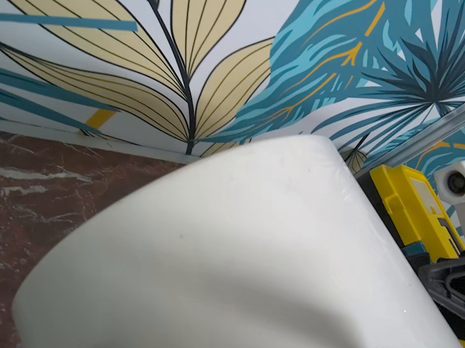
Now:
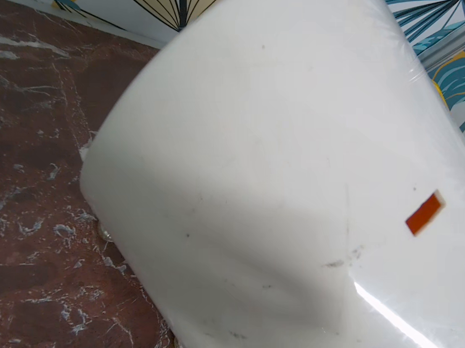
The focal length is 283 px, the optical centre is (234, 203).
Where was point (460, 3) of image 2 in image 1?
[433, 105]
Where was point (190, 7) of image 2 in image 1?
[198, 126]
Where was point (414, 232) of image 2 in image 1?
moved
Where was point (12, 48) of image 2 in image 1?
[42, 182]
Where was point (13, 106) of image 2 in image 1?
[39, 238]
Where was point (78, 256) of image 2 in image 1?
out of view
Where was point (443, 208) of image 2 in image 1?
moved
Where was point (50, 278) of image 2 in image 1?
out of view
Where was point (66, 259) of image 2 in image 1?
out of view
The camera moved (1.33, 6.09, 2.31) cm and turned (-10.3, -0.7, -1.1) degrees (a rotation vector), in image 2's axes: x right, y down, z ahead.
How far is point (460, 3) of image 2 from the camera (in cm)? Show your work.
Same point in image 1: (433, 105)
Lens distortion: small, but non-square pixels can throw off triangulation
Estimated depth ≈ 52.5 cm
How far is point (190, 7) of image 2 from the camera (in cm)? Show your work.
Same point in image 1: (198, 126)
Lens distortion: small, but non-square pixels can throw off triangulation
Estimated depth ≈ 38.1 cm
